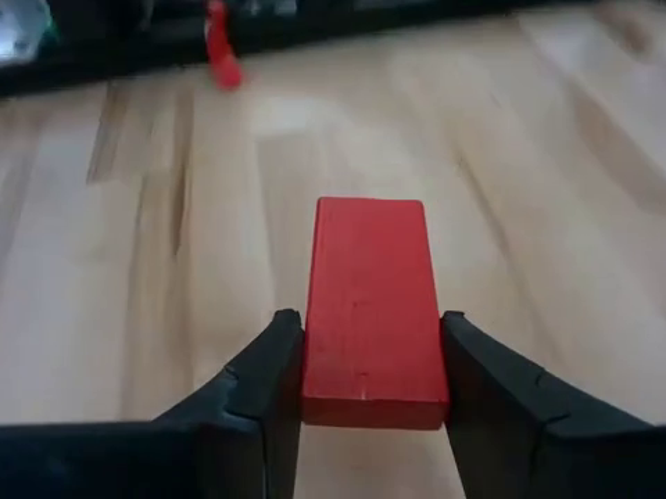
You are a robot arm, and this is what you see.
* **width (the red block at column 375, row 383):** 2.9 cm
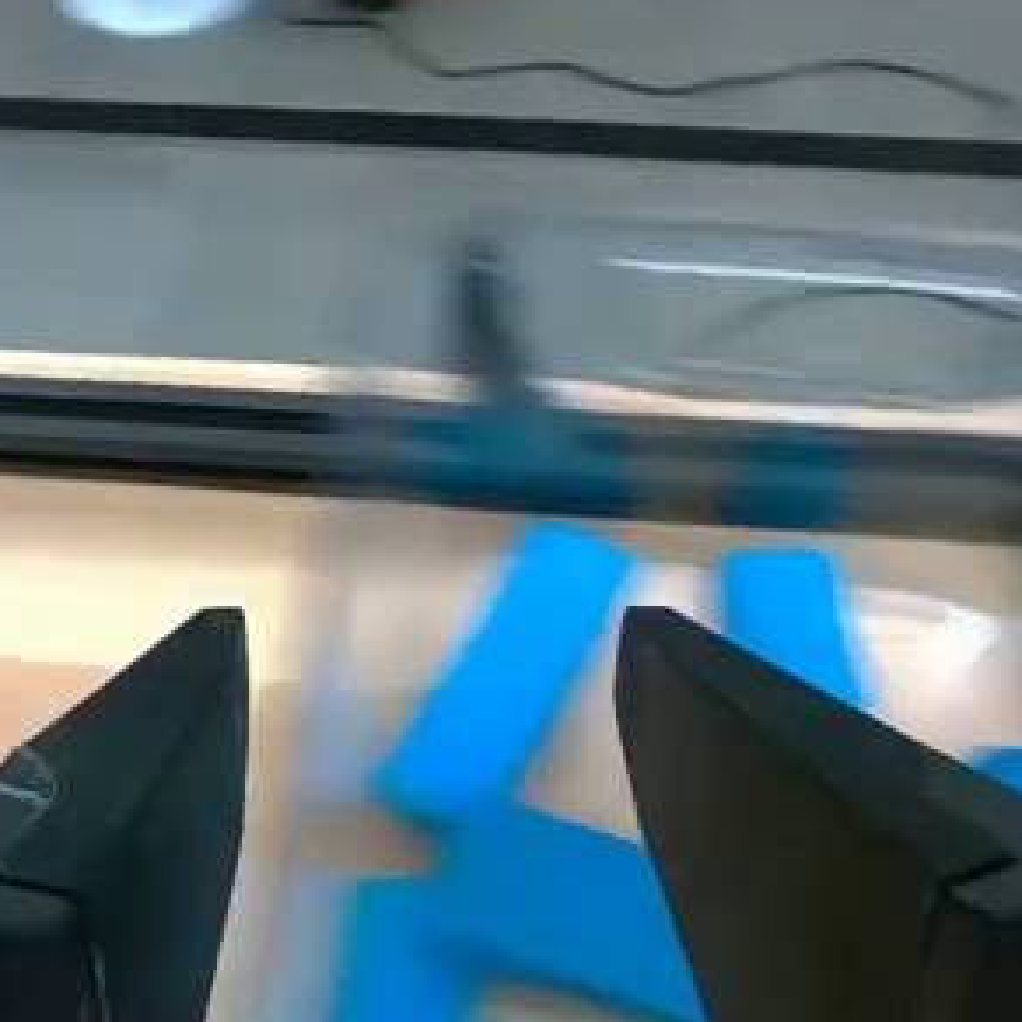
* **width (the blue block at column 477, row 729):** 2.5 cm
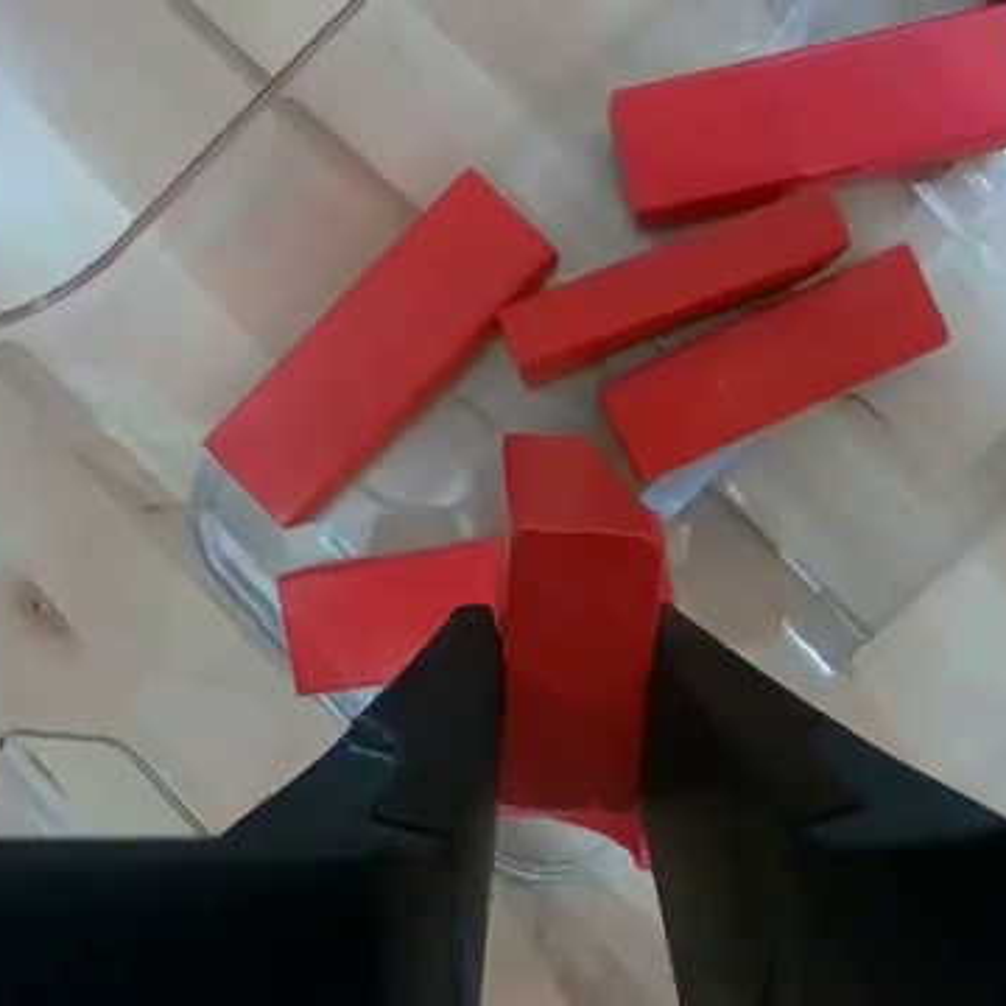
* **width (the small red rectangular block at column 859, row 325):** 2.4 cm
